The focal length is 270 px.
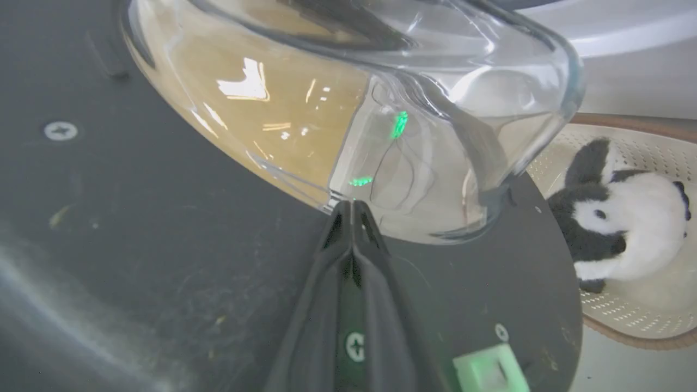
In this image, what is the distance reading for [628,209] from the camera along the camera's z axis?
0.308m

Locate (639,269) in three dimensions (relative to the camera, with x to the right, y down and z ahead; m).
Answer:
(0.356, 0.094, 0.311)

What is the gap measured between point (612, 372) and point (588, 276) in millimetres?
195

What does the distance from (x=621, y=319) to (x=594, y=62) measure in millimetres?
299

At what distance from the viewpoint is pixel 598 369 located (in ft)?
1.264

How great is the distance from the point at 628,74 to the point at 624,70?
0.038ft

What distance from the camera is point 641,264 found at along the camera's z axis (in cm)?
30.6

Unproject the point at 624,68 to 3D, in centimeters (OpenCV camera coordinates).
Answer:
(30.3, -13.7, 27.8)

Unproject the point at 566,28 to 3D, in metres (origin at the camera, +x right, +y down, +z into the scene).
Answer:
(0.230, -0.174, 0.271)

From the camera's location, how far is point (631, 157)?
1.124 feet

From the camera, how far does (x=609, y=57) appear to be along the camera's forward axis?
270 millimetres

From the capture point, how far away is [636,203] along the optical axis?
12.09 inches

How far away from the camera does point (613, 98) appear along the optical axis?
0.340 m

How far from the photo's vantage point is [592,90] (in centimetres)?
34.4

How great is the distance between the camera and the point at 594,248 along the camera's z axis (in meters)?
0.305

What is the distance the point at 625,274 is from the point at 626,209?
8.3cm

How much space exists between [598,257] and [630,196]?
0.296ft
